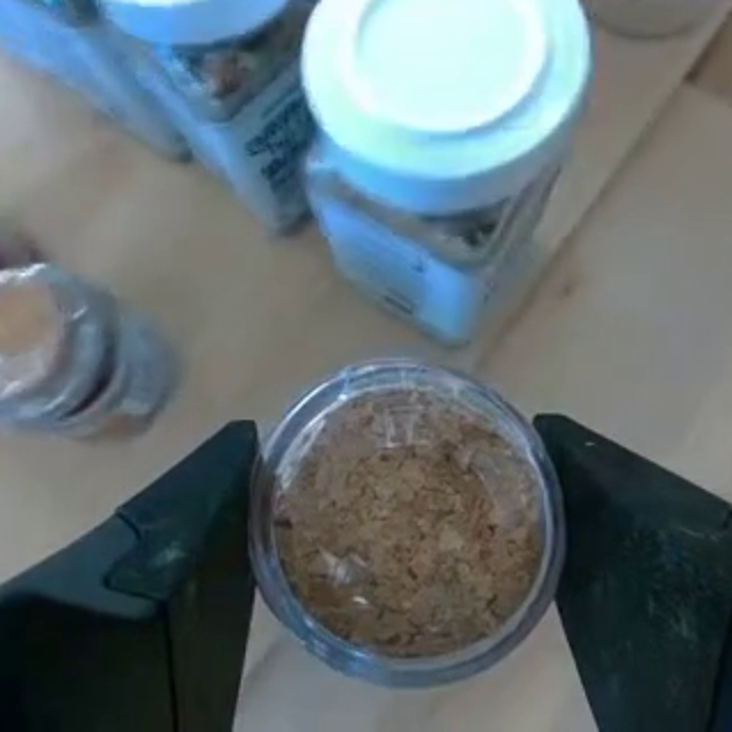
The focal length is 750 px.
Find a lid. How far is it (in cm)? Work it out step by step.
Pixel: (448, 30)
Edge pixels: (314, 115), (586, 24)
Size in the image = sqrt((586 - 314)**2 + (115 - 24)**2) = 287 px
Actual size ~ 4.5 cm
Distance from the camera = focal length * actual size / size in the image = 750 * 4.5 / 287 = 11.8 cm
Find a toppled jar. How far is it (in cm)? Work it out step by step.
Pixel: (56, 361)
Edge pixels: (40, 428), (77, 279)
Size in the image = sqrt((77 - 40)**2 + (428 - 279)**2) = 154 px
Actual size ~ 3.7 cm
Distance from the camera = focal length * actual size / size in the image = 750 * 3.7 / 154 = 18.0 cm
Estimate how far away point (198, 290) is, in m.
0.23
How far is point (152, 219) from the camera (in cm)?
23.7
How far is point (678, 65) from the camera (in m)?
0.23
